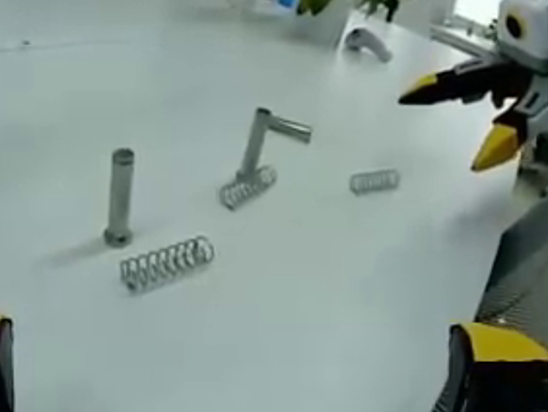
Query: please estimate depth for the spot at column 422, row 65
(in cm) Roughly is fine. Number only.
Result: 103
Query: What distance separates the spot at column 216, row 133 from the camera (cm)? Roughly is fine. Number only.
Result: 38
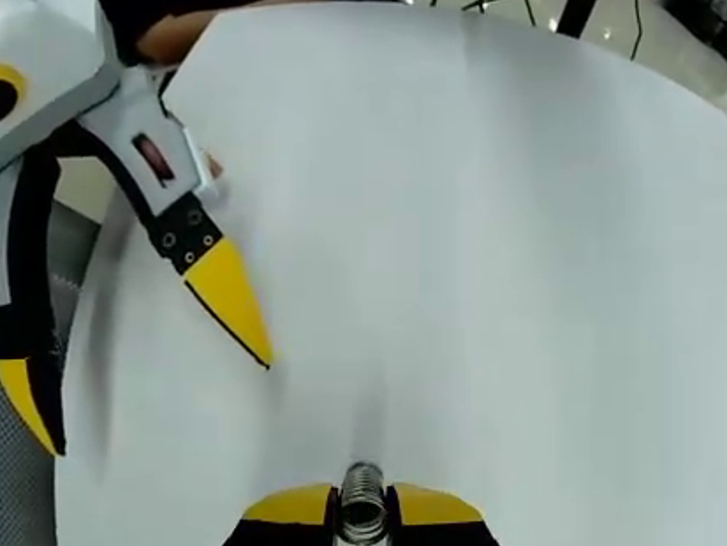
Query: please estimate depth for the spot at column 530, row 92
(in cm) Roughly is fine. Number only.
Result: 25
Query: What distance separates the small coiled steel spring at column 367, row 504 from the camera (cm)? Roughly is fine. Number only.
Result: 10
